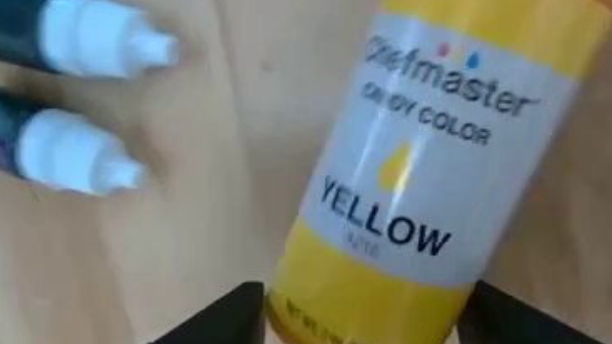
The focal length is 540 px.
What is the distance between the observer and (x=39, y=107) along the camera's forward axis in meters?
0.122

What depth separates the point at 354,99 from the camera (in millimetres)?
89

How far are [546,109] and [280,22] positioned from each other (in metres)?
0.058

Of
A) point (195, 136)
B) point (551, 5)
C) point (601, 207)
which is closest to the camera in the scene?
point (551, 5)

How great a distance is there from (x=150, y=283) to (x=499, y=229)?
8.8cm

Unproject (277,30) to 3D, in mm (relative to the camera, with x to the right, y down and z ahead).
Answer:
(-6, -30, 117)

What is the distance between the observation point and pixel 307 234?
9.2cm

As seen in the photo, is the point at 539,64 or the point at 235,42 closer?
the point at 539,64

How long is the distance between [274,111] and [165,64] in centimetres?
2.5

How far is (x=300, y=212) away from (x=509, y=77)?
0.041 m

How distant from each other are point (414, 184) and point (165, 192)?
0.070 m

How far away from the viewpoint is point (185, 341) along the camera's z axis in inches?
3.00

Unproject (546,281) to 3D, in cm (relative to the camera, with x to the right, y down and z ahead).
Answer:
(5.0, 2.3, 11.1)

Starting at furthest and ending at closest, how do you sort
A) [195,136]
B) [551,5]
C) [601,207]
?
[195,136], [601,207], [551,5]

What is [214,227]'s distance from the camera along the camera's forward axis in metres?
0.129

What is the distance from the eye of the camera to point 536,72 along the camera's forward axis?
7.9 cm

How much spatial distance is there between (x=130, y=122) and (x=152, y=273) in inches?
1.49

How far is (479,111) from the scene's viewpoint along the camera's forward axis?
0.263ft

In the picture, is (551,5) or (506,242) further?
(506,242)

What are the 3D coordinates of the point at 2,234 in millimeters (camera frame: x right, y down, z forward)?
(-83, 17, 147)

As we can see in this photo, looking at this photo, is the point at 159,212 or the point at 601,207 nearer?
the point at 601,207

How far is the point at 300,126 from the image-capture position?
11.9cm

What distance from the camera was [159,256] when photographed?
135 mm
